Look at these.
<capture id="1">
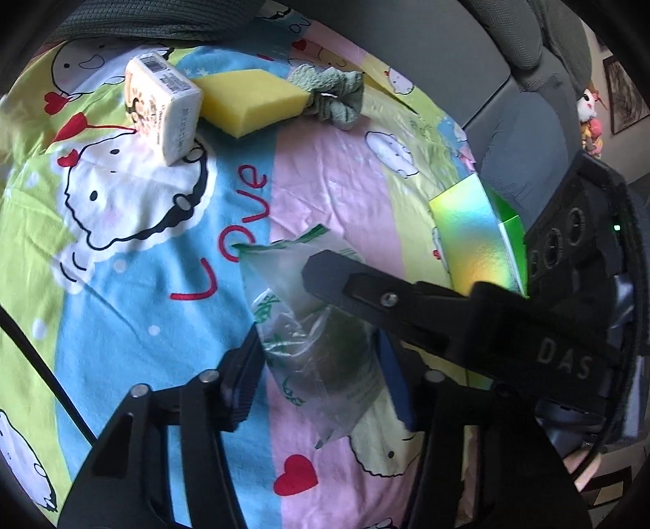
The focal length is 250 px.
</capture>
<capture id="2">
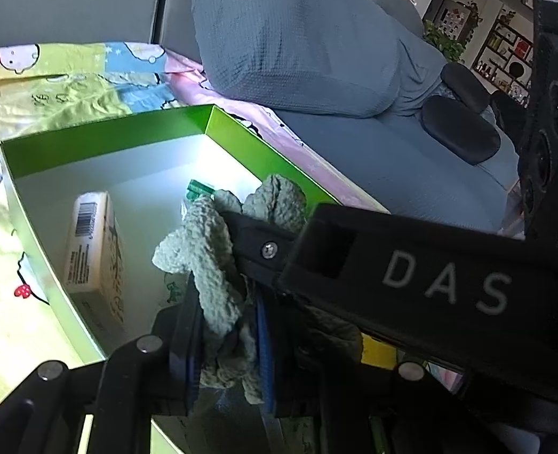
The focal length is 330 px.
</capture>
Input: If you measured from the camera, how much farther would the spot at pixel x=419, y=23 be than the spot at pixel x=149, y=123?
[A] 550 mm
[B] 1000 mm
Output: [B] 1000 mm
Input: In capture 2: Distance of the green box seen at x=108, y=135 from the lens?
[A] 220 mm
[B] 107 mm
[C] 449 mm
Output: [A] 220 mm
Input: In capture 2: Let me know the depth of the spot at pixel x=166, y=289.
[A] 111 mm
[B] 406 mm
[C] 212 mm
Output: [C] 212 mm
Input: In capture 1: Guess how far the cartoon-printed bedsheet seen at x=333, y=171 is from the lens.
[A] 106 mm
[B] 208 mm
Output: [B] 208 mm
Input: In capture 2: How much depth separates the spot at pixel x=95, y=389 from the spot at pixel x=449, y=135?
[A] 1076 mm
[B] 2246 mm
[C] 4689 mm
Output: [A] 1076 mm
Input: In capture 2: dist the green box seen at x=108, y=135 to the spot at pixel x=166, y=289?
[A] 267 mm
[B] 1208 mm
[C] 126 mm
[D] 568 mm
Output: [C] 126 mm
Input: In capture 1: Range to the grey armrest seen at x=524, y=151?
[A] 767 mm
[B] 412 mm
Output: [B] 412 mm
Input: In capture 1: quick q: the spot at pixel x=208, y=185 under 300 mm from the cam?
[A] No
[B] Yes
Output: [B] Yes
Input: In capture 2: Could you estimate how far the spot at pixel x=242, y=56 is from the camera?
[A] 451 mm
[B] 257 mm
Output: [A] 451 mm
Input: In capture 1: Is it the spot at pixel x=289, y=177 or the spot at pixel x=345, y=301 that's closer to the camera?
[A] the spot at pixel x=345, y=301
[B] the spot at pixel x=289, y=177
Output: [A] the spot at pixel x=345, y=301
